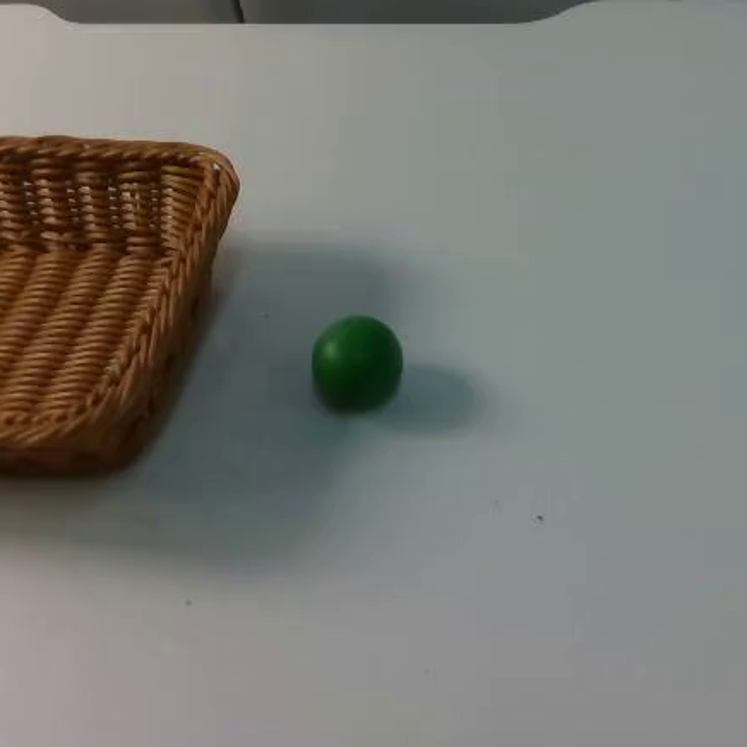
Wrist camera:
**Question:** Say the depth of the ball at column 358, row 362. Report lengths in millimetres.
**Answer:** 487 millimetres

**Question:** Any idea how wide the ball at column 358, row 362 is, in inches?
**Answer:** 1.7 inches

